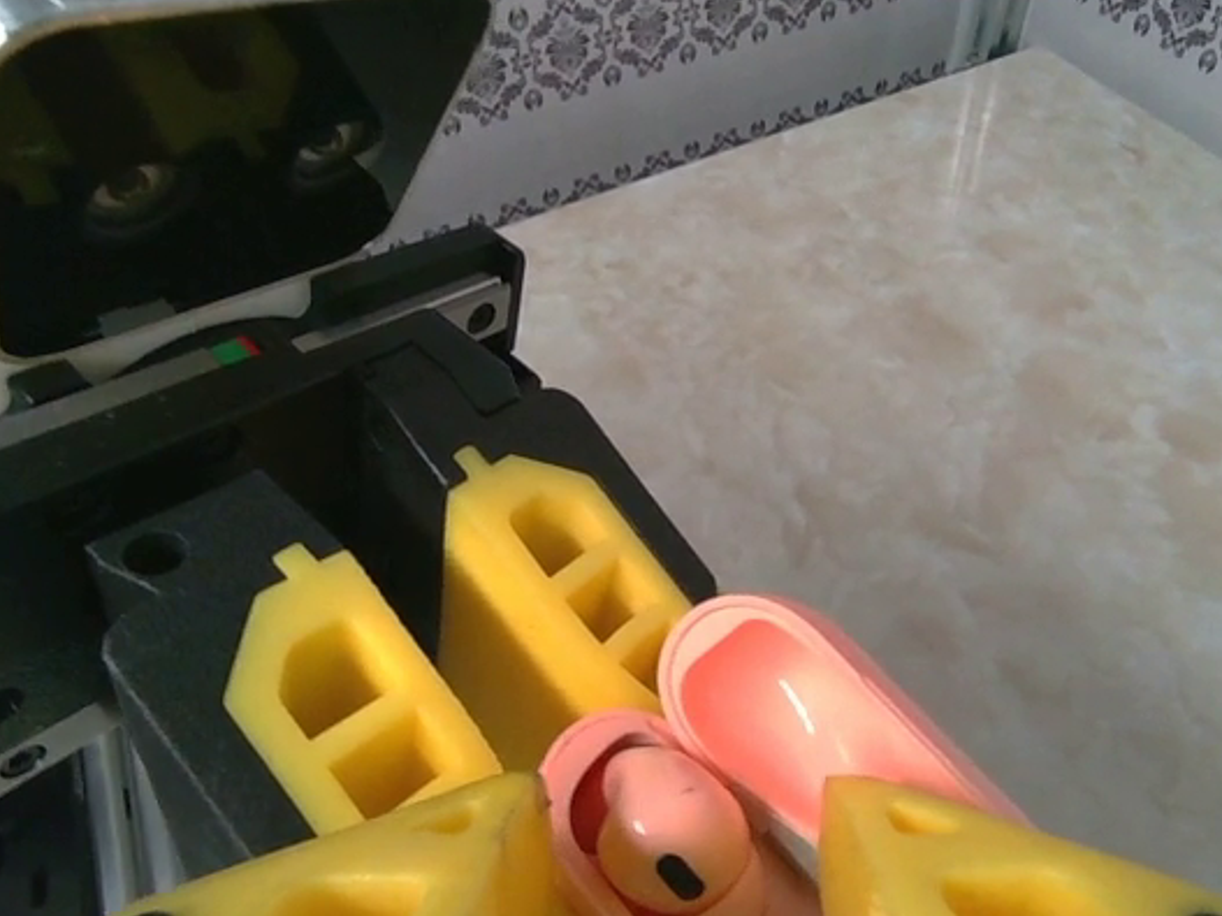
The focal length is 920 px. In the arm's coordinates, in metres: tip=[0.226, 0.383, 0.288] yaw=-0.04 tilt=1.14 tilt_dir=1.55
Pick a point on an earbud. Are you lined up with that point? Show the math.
Earbud: at (673, 840)
Going straight down, the gripper lands at: (683, 820)
Gap right in the picture ≈ -0.001 m
Gap up in the picture ≈ -0.002 m
Picture right, in the arm's axes = (cos(yaw), sin(yaw)) = (cos(-0.04), sin(-0.04)) = (0.999, -0.040)
Picture up, in the arm's axes = (-sin(yaw), cos(yaw)) = (0.040, 0.999)
Move = gap right × picture right + gap up × picture up = -0.001 × (0.999, -0.040) + (-0.002) × (0.040, 0.999) = (-0.001, -0.002) m
Goal = tip + move = (0.226, 0.383) + (-0.001, -0.002) = (0.225, 0.381) m
Distance to move = √((-0.001)² + (-0.002)²) = 0.002 m
Lined up (within 0.02 m)? 0.002 < 0.02, so yes
